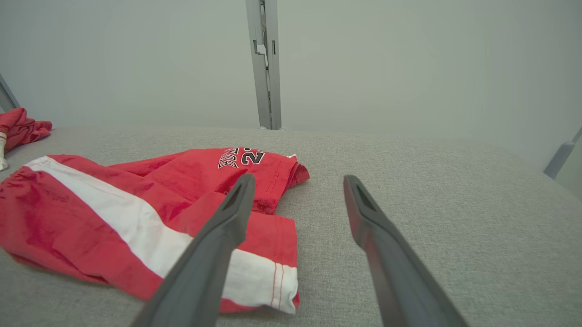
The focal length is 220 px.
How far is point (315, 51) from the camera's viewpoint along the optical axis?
62.5 centimetres

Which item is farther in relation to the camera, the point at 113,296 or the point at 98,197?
the point at 98,197

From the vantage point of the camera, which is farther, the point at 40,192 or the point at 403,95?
the point at 403,95

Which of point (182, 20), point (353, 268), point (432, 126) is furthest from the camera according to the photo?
point (432, 126)

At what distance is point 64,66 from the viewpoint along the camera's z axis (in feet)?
2.345

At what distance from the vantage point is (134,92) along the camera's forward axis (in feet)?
2.440

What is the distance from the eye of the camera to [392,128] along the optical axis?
2.363 ft

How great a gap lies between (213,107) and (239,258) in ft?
2.223

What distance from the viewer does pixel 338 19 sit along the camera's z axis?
22.77 inches

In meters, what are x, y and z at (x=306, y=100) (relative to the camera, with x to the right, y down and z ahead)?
(0.050, -0.197, 0.702)

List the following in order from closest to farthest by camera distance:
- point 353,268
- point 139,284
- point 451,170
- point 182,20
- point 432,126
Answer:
point 139,284 < point 353,268 < point 451,170 < point 182,20 < point 432,126

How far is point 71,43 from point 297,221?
934mm

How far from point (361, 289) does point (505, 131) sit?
825 millimetres

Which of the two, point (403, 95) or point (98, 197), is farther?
point (403, 95)

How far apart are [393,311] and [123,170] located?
26.6 cm

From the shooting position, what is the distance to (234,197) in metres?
0.091

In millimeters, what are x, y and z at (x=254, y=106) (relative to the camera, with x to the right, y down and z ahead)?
(-116, -183, 728)

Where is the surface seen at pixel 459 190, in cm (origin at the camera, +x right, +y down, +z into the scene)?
(21.5, 3.5, 28.3)

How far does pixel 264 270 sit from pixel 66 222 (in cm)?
18.7

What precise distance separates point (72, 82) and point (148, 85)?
290 mm

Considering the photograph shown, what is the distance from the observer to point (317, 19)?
0.585 metres

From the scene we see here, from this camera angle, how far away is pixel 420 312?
0.175ft

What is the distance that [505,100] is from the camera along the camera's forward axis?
639 mm
